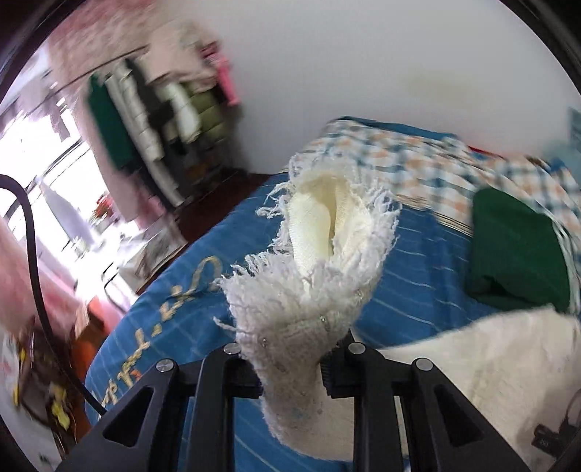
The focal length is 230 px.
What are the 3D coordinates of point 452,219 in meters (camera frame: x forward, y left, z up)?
(0.361, -0.322, 0.037)

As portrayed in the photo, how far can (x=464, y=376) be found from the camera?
0.526 ft

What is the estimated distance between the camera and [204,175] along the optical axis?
5.086 ft

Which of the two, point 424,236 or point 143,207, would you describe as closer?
point 424,236

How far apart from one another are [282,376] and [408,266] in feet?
1.013

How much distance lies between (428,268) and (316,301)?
0.311 metres

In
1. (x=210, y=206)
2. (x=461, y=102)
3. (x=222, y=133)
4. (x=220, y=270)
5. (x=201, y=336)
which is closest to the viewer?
(x=201, y=336)

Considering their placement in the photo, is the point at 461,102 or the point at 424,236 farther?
the point at 461,102

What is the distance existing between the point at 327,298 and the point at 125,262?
136.6 centimetres

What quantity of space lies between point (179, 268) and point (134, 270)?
96.9 cm

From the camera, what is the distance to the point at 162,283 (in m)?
0.377

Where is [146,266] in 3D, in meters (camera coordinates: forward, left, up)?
(1.118, 0.851, -0.173)

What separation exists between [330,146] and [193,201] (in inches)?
46.02

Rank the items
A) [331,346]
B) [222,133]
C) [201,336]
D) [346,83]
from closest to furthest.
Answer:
[331,346], [201,336], [346,83], [222,133]

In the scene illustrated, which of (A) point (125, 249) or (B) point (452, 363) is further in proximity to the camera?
(A) point (125, 249)

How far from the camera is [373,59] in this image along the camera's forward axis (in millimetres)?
646

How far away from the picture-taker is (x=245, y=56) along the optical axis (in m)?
0.918

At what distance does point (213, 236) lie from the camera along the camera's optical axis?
44.3cm

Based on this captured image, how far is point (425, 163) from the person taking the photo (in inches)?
19.79

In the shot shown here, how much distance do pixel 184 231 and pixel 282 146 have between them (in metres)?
0.781

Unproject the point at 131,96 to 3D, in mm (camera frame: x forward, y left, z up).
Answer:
(719, 768, 683)

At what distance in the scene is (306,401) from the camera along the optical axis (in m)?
0.070

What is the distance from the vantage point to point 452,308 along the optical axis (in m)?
0.242
